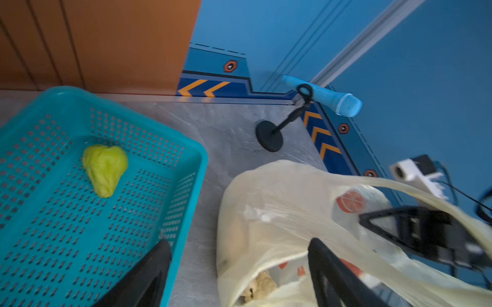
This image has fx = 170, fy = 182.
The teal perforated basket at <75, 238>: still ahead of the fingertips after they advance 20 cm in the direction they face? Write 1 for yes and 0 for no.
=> 0
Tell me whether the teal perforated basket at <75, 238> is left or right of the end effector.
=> Left, as far as I can tell.
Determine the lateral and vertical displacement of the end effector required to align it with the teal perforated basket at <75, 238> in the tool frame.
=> You'd move 27.1 cm to the left and 16.0 cm down.
